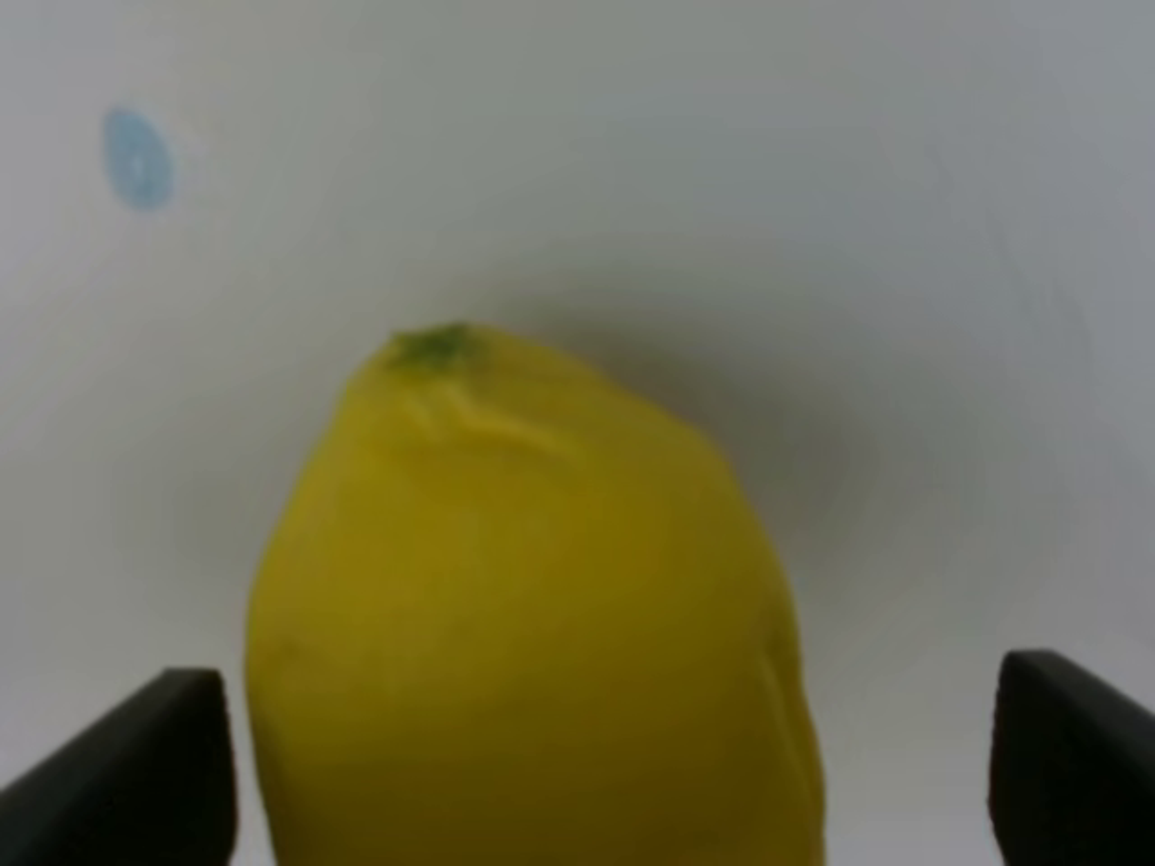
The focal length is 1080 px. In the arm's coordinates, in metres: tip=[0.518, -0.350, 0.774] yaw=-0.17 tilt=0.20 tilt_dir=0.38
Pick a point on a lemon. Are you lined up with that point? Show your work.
Lemon: pixel (535, 612)
Going straight down, the gripper lands at: (618, 719)
Error right in the picture ~ -0.010 m
Error up in the picture ~ 0.020 m
Picture right, in the arm's axes = (cos(yaw), sin(yaw)) = (cos(-0.17), sin(-0.17)) = (0.986, -0.169)
Picture up, in the arm's axes = (-sin(yaw), cos(yaw)) = (0.169, 0.986)
Move = error right * picture right + error up * picture up = -0.010 * (0.986, -0.169) + 0.020 * (0.169, 0.986) = (-0.006, 0.021) m
New position = tip + move = (0.518, -0.350) + (-0.006, 0.021) = (0.512, -0.329) m
Length of the move = sqrt((-0.006)**2 + 0.021**2) = 0.022 m
Lined up (within 0.02 m)? 0.022 >= 0.02, so no
